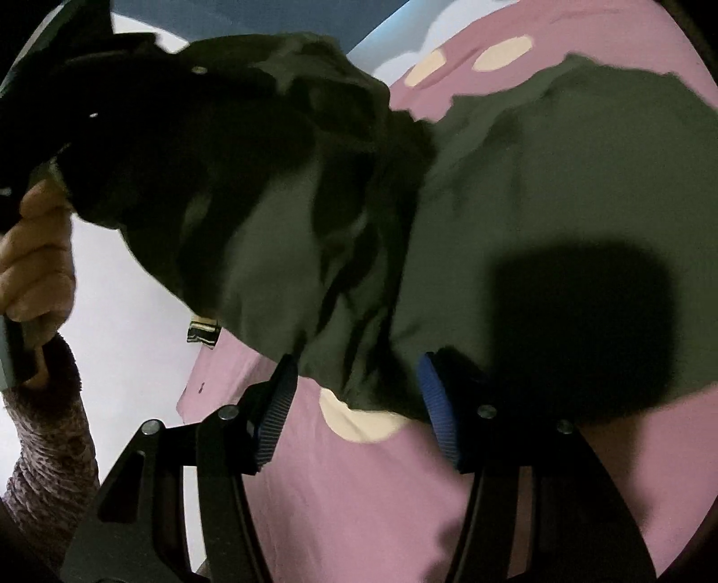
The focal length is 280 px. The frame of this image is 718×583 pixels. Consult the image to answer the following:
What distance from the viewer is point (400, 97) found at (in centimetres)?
39.1

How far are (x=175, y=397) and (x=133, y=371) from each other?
21.1 centimetres

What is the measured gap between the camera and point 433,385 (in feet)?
0.32

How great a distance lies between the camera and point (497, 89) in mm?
195

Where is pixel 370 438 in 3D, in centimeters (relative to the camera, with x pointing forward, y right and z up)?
(16.8, 1.2, -9.3)

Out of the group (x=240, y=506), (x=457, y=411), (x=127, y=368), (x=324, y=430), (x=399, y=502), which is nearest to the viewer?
(x=240, y=506)

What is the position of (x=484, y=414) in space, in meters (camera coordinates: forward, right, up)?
(0.072, 0.040, -0.035)

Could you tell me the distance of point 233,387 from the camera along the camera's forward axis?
0.44 m

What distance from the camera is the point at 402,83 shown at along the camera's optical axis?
1.380 ft

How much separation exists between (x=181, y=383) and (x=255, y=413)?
45.16 inches

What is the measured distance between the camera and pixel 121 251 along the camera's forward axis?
82.7cm

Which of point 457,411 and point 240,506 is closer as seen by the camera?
point 240,506

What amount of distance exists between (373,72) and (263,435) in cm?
91.9

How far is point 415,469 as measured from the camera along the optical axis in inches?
5.20

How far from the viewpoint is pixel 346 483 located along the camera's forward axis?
0.531 feet

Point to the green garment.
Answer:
(539, 202)

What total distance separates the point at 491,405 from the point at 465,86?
35.1 cm

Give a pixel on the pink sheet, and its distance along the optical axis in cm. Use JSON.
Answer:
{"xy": [359, 493], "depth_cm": 14.9}
